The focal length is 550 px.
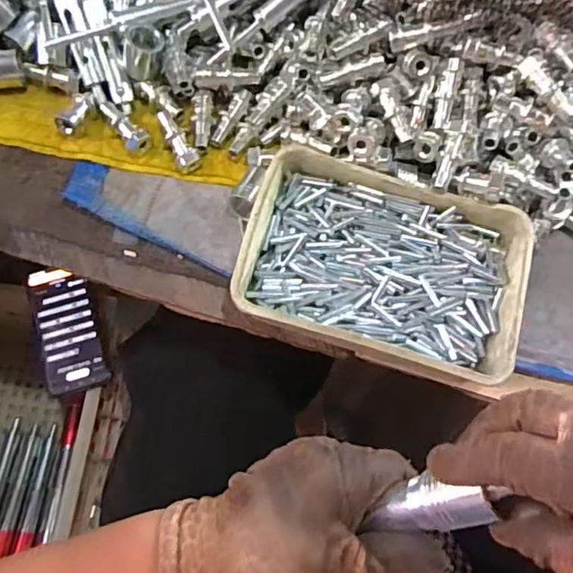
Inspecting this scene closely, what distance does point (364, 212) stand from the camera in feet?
1.385

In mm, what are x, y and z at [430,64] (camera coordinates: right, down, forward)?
(108, -167, 416)

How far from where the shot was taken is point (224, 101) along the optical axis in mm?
461

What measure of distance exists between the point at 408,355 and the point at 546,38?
25.4 cm

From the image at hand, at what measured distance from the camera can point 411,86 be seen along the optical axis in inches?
17.07

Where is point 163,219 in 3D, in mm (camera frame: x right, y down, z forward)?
(-96, -52, 430)

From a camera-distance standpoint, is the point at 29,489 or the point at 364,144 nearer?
the point at 364,144

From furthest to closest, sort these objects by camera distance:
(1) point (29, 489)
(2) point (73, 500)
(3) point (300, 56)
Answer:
(1) point (29, 489) → (2) point (73, 500) → (3) point (300, 56)

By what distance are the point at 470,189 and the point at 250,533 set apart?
0.281 meters

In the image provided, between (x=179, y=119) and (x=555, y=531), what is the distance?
381 mm

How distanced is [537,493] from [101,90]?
41.4 centimetres

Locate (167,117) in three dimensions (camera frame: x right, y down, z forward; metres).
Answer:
(-0.095, -0.135, 0.441)

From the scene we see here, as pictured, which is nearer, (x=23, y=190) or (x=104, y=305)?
(x=23, y=190)

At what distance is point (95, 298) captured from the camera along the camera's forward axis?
0.677m

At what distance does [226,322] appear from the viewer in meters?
0.415

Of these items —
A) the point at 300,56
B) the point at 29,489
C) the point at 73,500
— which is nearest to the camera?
the point at 300,56

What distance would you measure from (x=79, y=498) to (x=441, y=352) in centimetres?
49.1

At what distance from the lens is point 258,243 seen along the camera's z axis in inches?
15.54

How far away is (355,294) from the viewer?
39.8 cm

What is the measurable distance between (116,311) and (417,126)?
43.3 centimetres

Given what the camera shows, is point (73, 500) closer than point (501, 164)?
No

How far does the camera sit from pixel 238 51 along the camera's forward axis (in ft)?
1.530

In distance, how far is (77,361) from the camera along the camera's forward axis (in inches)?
26.06
